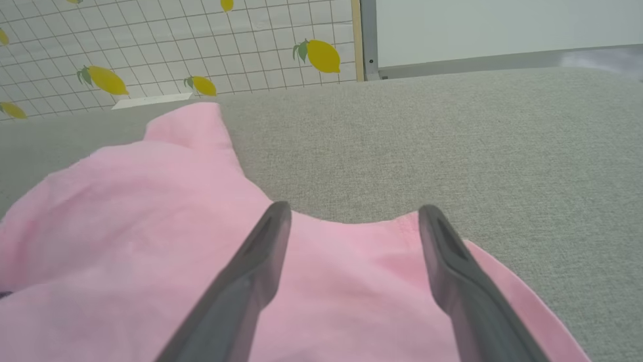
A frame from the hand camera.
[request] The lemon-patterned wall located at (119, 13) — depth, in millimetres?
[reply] 778 millimeters.
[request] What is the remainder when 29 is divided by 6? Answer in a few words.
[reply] The remainder is 5
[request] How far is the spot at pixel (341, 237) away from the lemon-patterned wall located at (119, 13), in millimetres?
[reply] Roughly 871 millimeters in a straight line.
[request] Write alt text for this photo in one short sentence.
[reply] Two dark gripper fingers reach over a rumpled pink cloth on a grey surface, with a lemon-patterned grid behind.
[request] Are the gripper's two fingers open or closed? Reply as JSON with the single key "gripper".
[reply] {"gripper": "open"}
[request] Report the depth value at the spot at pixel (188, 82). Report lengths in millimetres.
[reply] It's 891 millimeters away.
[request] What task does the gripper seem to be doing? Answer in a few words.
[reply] handling a piece of cloth
